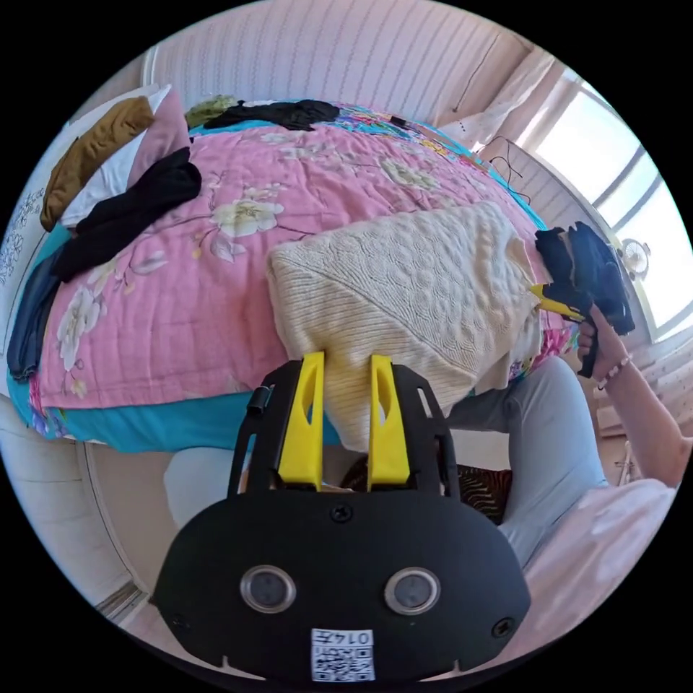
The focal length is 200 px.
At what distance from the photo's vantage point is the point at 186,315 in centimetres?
17.1

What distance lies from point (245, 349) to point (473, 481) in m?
0.43

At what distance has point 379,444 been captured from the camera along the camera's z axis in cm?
7.1

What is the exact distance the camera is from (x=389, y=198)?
0.30 m

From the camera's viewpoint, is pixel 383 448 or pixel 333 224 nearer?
pixel 383 448

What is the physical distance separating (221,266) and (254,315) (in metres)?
0.08

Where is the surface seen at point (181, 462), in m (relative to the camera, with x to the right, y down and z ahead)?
(-0.178, 0.116, 0.154)

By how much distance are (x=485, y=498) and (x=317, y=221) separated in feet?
1.68

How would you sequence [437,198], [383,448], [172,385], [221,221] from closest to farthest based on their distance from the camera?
[383,448], [172,385], [221,221], [437,198]

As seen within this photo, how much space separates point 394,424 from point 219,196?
1.225 ft

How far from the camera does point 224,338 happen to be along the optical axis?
0.18 meters

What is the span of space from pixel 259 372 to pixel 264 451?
131 mm

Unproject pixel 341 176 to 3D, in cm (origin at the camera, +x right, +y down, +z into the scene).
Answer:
(-1.2, -34.2, 30.3)

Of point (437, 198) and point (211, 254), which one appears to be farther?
point (437, 198)

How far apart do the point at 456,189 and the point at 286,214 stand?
1.633 feet

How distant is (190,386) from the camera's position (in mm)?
163

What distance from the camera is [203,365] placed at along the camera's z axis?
169 millimetres

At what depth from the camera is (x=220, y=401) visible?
0.17 meters

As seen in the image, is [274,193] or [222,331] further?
[274,193]

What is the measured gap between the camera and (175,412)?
0.16m

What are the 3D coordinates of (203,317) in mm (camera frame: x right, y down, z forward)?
(-148, -38, 176)

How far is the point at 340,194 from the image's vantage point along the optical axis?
272 millimetres

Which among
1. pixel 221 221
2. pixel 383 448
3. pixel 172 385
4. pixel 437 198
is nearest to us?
pixel 383 448
